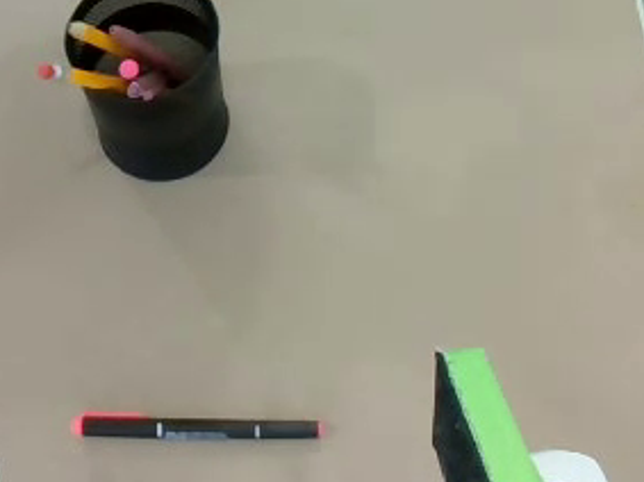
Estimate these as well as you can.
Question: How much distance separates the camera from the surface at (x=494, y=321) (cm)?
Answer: The surface at (x=494, y=321) has a depth from the camera of 47.3 centimeters.

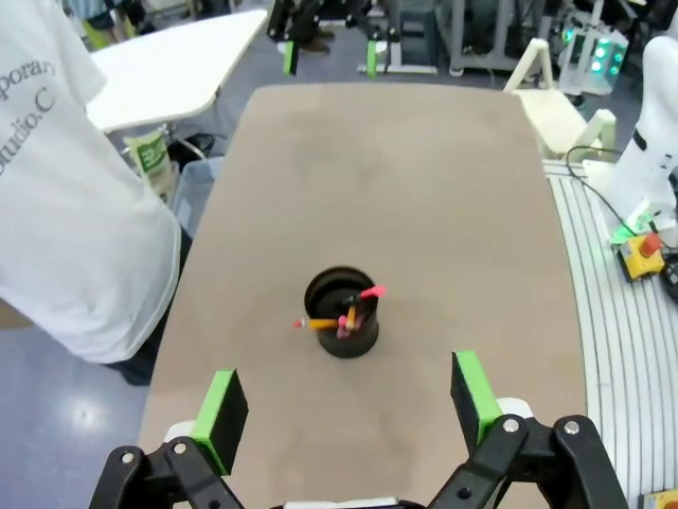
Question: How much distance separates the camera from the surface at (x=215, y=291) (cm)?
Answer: The surface at (x=215, y=291) has a depth from the camera of 55.9 centimeters.

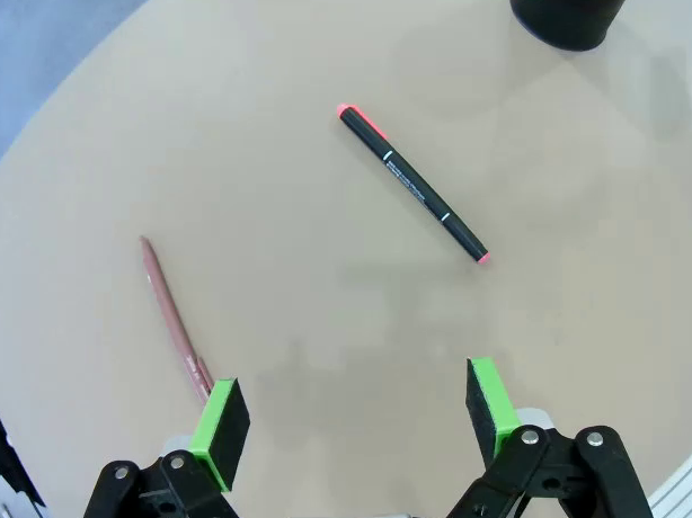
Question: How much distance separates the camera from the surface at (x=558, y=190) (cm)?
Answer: The surface at (x=558, y=190) has a depth from the camera of 23.8 centimeters.

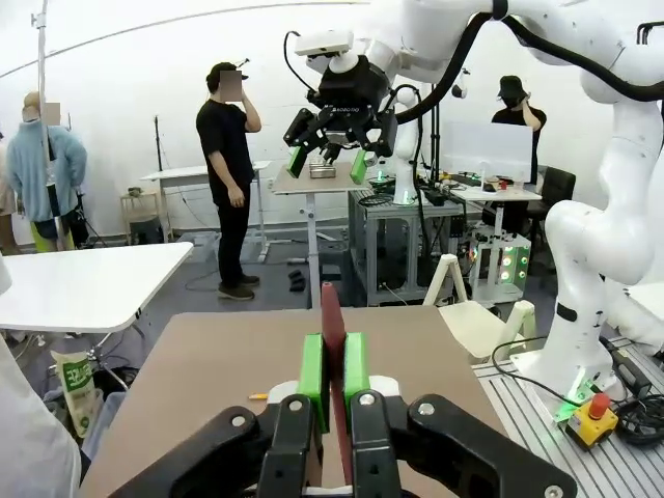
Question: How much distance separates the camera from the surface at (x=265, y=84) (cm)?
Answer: The surface at (x=265, y=84) has a depth from the camera of 369.0 centimeters.

